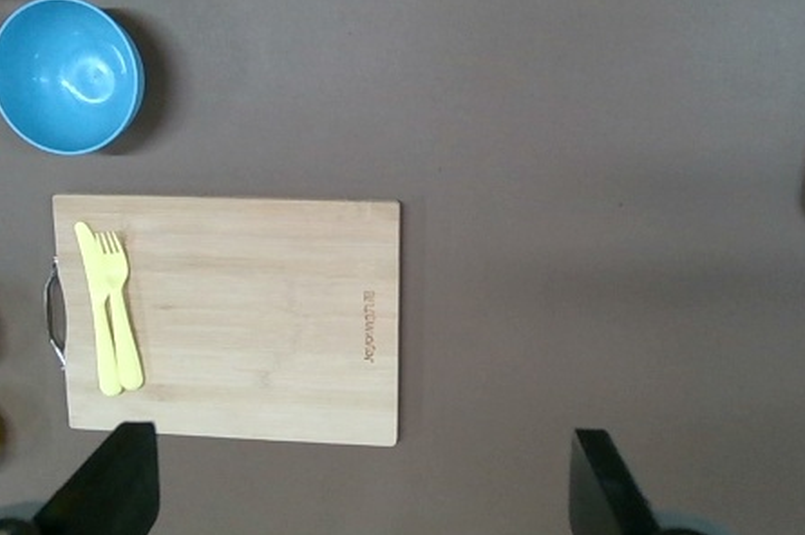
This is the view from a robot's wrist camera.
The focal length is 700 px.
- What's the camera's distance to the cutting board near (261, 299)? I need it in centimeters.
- It's about 66.3 centimeters away.
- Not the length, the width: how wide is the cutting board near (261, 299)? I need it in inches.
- My estimate is 12.8 inches.
